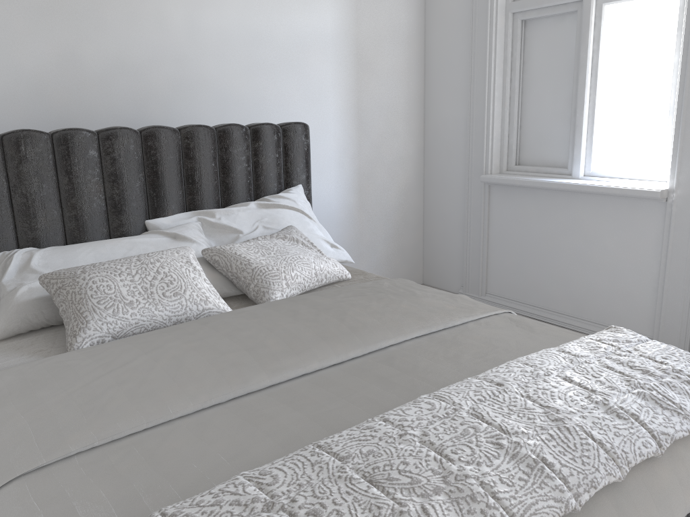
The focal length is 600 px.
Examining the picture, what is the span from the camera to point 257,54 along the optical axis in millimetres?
3236

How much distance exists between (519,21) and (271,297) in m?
2.39

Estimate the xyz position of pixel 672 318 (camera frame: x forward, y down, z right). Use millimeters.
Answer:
(2893, 302, 1584)

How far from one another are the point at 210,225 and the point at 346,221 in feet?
4.45

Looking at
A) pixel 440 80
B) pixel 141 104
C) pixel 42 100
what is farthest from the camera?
pixel 440 80

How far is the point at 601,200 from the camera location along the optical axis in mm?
3113

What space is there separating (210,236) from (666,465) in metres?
1.90

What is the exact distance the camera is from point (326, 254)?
2.69 metres

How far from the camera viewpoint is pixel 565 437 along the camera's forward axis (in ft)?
3.66

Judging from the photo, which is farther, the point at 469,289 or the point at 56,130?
the point at 469,289

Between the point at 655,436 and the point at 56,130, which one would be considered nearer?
the point at 655,436

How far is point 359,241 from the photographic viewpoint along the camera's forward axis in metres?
3.89

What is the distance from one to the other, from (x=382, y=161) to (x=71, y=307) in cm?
248

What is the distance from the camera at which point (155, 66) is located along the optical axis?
2925 mm

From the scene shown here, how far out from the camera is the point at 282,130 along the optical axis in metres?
2.85

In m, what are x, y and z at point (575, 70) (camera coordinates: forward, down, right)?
(3.22, -1.00, 1.24)

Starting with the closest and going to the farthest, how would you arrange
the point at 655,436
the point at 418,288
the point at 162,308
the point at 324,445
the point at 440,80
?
the point at 324,445 → the point at 655,436 → the point at 162,308 → the point at 418,288 → the point at 440,80

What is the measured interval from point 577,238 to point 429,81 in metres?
1.45

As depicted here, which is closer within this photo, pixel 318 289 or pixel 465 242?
pixel 318 289

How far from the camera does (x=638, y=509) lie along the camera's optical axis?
3.56ft

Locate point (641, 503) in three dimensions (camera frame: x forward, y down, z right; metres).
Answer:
(1.10, 0.45, 0.54)

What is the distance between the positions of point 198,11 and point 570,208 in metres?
2.21

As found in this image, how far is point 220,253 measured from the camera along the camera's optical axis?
218 centimetres
